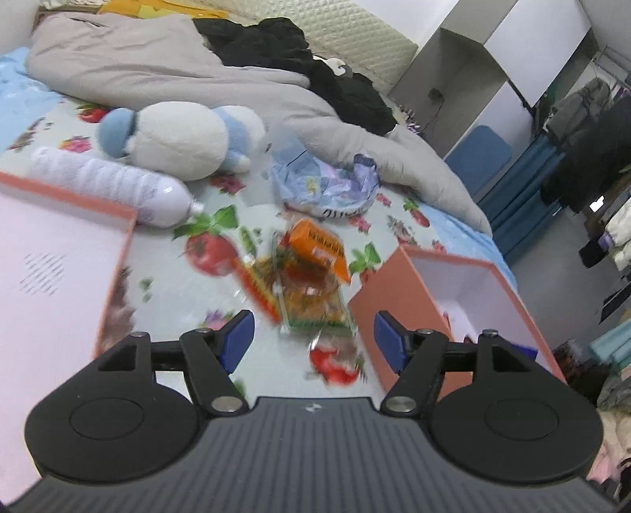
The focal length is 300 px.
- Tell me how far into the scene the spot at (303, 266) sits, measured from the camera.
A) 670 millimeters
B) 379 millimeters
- B
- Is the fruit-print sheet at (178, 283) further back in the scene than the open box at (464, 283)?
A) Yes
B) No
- B
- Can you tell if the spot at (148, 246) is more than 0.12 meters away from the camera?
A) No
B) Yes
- B
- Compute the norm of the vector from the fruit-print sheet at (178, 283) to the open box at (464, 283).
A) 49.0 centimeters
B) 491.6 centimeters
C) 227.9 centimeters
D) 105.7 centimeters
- A
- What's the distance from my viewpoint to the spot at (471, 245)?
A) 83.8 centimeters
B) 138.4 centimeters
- A
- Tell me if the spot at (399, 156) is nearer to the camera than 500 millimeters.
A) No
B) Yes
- A
